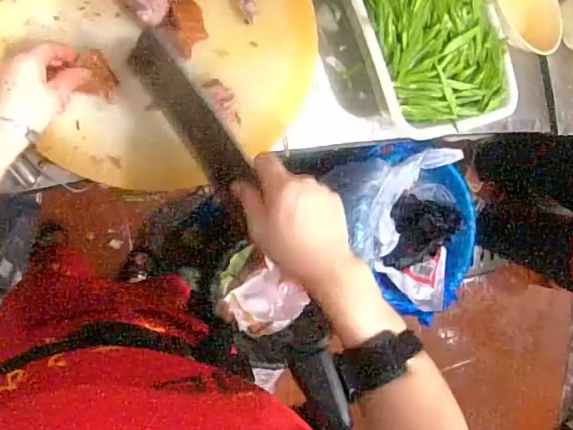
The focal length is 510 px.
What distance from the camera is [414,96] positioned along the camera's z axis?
0.568m

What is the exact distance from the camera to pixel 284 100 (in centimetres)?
54.0

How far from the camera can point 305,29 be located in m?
0.541

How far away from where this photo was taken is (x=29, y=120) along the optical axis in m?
0.374

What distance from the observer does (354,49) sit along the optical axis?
24.04 inches
